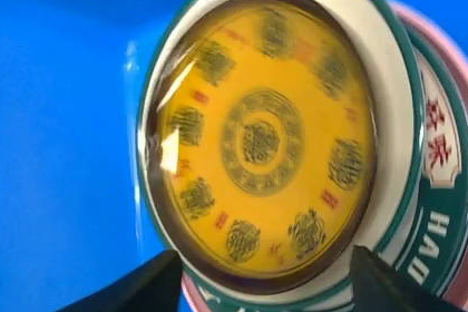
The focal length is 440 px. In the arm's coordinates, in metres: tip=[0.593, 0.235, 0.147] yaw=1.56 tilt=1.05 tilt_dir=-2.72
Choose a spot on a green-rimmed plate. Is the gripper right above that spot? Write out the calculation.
Green-rimmed plate: pixel (437, 247)
Going straight down, the gripper lands at: (344, 246)
Error right in the picture ~ 0.038 m
Error up in the picture ~ -0.001 m
Picture right, in the arm's axes = (cos(yaw), sin(yaw)) = (cos(1.56), sin(1.56)) = (0.011, 1.000)
Picture up, in the arm's axes = (-sin(yaw), cos(yaw)) = (-1.000, 0.011)
Move = error right * picture right + error up * picture up = 0.038 * (0.011, 1.000) + (-0.001) * (-1.000, 0.011) = (0.001, 0.038) m
New position = tip + move = (0.593, 0.235) + (0.001, 0.038) = (0.594, 0.273) m
Length of the move = sqrt(0.001**2 + 0.038**2) = 0.038 m
Lined up (within 0.02 m)? 0.038 >= 0.02, so no
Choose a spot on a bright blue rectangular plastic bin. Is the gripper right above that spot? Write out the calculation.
Bright blue rectangular plastic bin: pixel (35, 64)
Going straight down, the gripper lands at: (344, 246)
Error right in the picture ~ -0.217 m
Error up in the picture ~ 0.120 m
Picture right, in the arm's axes = (cos(yaw), sin(yaw)) = (cos(1.56), sin(1.56)) = (0.011, 1.000)
Picture up, in the arm's axes = (-sin(yaw), cos(yaw)) = (-1.000, 0.011)
Move = error right * picture right + error up * picture up = -0.217 * (0.011, 1.000) + 0.120 * (-1.000, 0.011) = (-0.122, -0.216) m
New position = tip + move = (0.593, 0.235) + (-0.122, -0.216) = (0.471, 0.019) m
Length of the move = sqrt((-0.122)**2 + (-0.216)**2) = 0.248 m
Lined up (within 0.02 m)? 0.248 >= 0.02, so no
